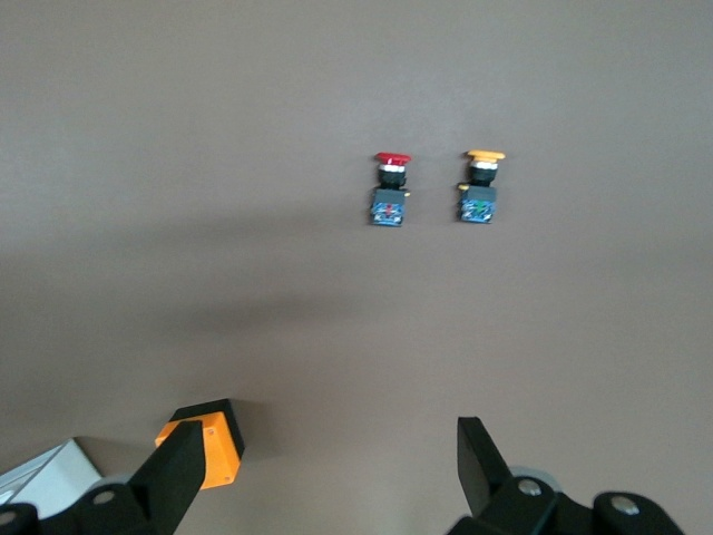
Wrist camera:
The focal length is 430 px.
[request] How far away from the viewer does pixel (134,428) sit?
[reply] 21.8 inches
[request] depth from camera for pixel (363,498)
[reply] 23.0 inches
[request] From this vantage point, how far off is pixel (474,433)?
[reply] 5.2 inches
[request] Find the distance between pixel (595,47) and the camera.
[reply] 18.0 inches
